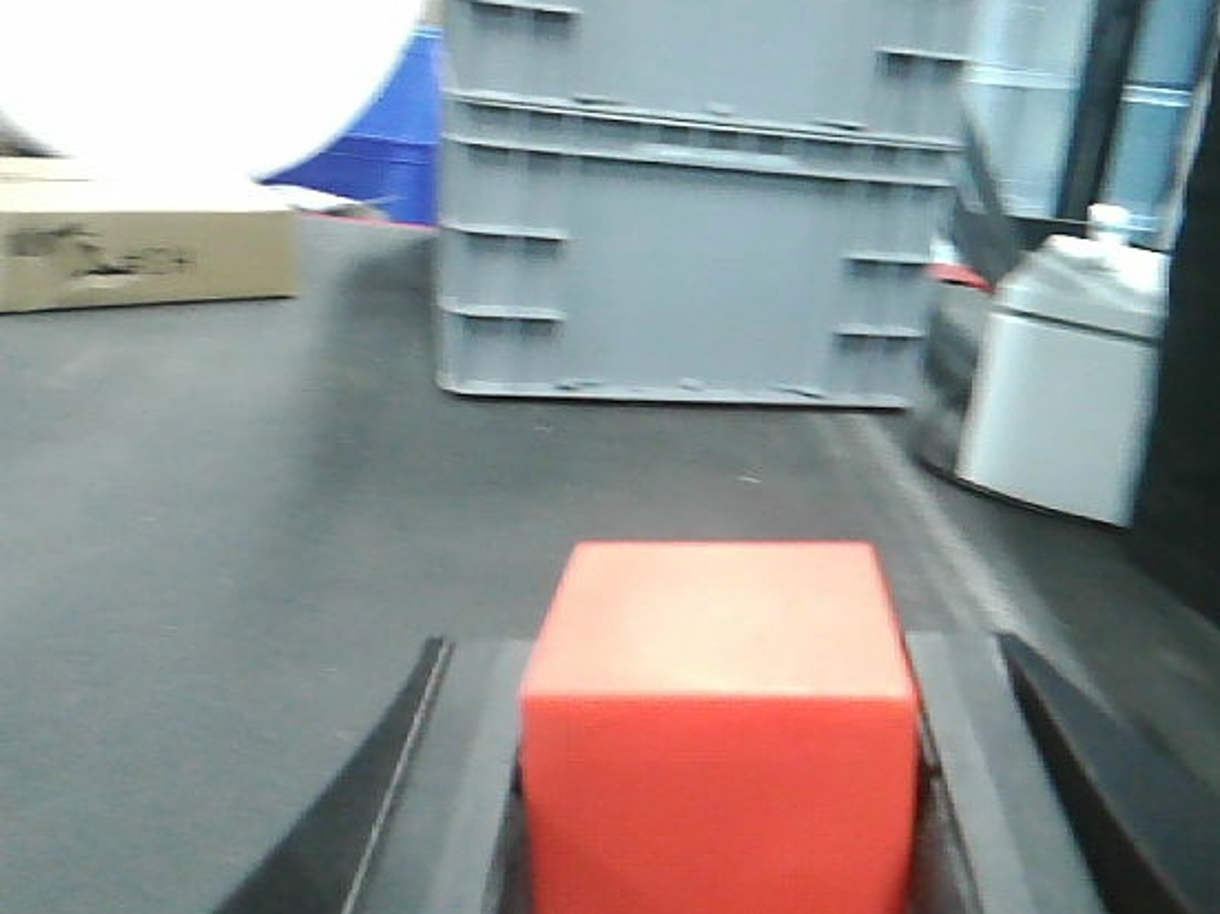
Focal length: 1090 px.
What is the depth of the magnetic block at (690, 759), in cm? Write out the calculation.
True size ≈ 3.3 cm
Edge pixels: (519, 759), (922, 759)
Size in pixels = 922 − 519 = 403 px
Depth = focal length × true size / size in pixels = 1090 × 3.3 / 403 = 8.9 cm
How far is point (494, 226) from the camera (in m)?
0.82
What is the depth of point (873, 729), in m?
0.09
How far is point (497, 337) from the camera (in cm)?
84.6
